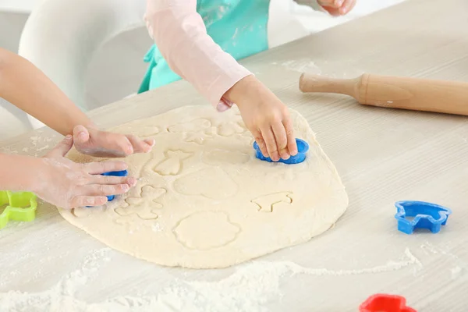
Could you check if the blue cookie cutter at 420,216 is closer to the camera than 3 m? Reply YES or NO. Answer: YES
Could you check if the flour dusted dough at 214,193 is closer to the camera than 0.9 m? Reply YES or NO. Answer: NO
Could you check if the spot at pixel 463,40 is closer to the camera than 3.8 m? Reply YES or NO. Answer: YES
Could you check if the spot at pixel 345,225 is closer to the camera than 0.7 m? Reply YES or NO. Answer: NO
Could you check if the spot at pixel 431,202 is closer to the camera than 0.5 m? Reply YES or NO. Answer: NO
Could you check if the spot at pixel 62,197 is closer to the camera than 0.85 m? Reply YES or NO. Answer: NO
